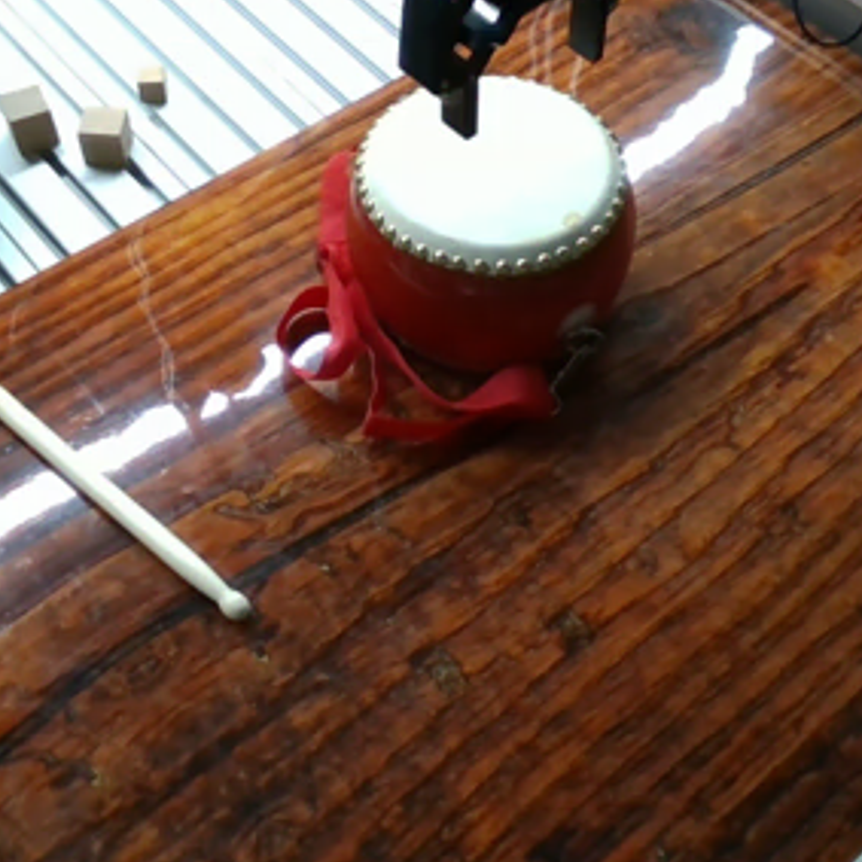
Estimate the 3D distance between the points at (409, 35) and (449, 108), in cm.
5.0
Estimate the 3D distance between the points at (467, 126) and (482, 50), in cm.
4.7
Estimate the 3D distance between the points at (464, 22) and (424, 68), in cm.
3.1
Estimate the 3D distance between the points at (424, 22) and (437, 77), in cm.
2.8
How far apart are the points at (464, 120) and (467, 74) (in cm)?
3.5
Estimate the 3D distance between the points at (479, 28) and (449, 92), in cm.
3.8
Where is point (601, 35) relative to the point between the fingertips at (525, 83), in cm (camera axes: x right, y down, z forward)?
4.0, -2.6, 0.0
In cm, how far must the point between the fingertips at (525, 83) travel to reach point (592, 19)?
4.8
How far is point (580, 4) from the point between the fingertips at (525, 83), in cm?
5.0
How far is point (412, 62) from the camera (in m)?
0.674
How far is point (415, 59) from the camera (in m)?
0.674
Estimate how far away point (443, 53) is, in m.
0.659
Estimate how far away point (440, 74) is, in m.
0.667
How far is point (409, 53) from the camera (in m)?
0.675
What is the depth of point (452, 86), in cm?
69.1
